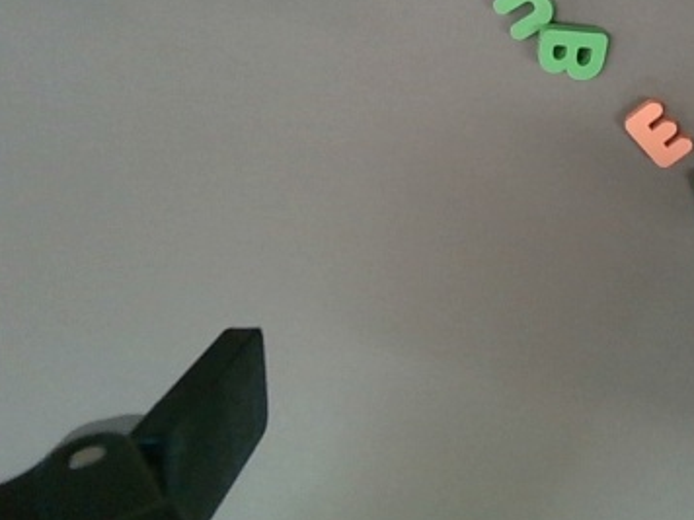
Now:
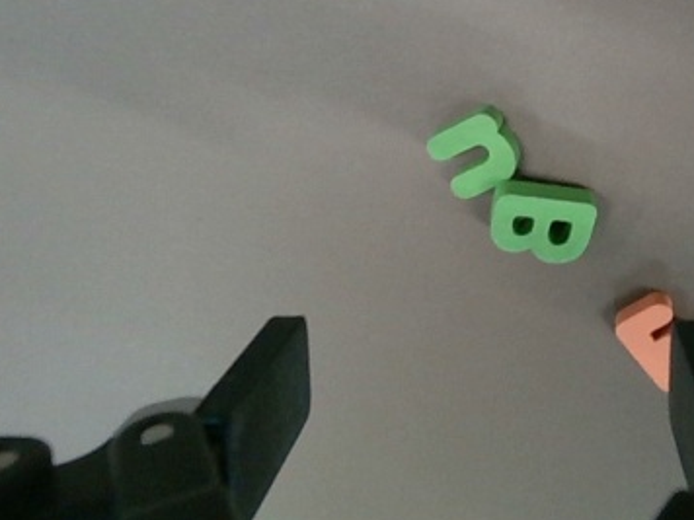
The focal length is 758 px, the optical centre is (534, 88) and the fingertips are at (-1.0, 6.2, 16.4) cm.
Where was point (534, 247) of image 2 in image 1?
[568, 68]
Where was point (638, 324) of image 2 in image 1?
[640, 118]
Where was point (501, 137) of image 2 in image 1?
out of view
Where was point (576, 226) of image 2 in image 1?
[594, 51]
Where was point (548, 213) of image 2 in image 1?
[576, 42]
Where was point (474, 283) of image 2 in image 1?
[527, 102]
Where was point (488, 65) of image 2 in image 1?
out of view
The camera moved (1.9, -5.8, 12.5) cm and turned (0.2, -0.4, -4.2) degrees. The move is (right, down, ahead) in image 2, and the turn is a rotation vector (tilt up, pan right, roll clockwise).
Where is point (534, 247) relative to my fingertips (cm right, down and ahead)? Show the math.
In image 1: (568, 68)
Lens distortion: small
Corrected for the turn = (568, 68) rotated by (-0.2, 0.4, 4.2) degrees = (575, 73)
Shift in y = 73 - 247 = -174 px
Pixels from centre = 73 - 88 = -15 px
Depth = (focal length * move down - pixels from centre * move ahead) / shift = (758 * (-5.8) - (-15) * 12.5) / (-174) = (-4396.4 - (-187.5)) / (-174) = -4208.9 / (-174) = 24.2 cm
Right of the camera = (x - centre x) * depth / focal length = (534 - 534) * 24.2 / 758 = 0.0 cm
Down from the camera = (y - centre y) * depth / focal length = (247 - 88) * 24.2 / 758 = 5.1 cm
Offset = (right, down, depth) - fingertips = (0.0, 5.1, 24.2) - (-1.0, 6.2, 16.4) = (1.0, -1.1, 7.8) cm
If I closed now, would that point be between the fingertips? no
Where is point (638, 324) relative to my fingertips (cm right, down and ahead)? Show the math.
In image 1: (640, 118)
Lens distortion: small
Corrected for the turn = (640, 118) rotated by (-0.2, 0.4, 4.2) degrees = (643, 129)
Shift in y = 129 - 324 = -195 px
Pixels from centre = 129 - 88 = 41 px
Depth = (focal length * move down - pixels from centre * move ahead) / shift = (758 * (-5.8) - 41 * 12.5) / (-195) = (-4396.4 - 512.5) / (-195) = -4908.9 / (-195) = 25.2 cm
Right of the camera = (x - centre x) * depth / focal length = (638 - 534) * 25.2 / 758 = 3.5 cm
Down from the camera = (y - centre y) * depth / focal length = (324 - 88) * 25.2 / 758 = 7.8 cm
Offset = (right, down, depth) - fingertips = (3.5, 7.8, 25.2) - (-1.0, 6.2, 16.4) = (4.5, 1.6, 8.8) cm
If I closed now, would that point be between the fingertips? no
